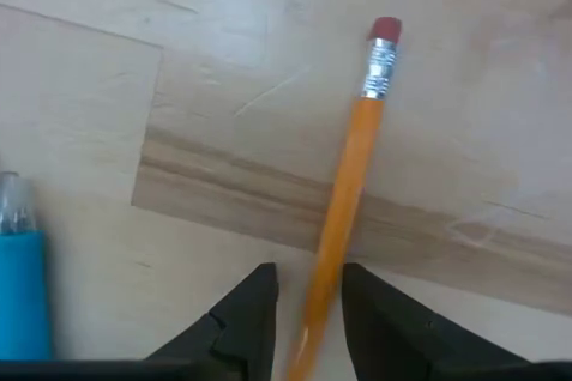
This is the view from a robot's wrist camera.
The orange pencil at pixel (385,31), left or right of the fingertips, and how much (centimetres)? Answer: right: 1.6 centimetres
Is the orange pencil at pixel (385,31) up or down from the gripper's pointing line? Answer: up
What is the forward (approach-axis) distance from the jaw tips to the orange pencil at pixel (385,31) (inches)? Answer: around 0.2 inches
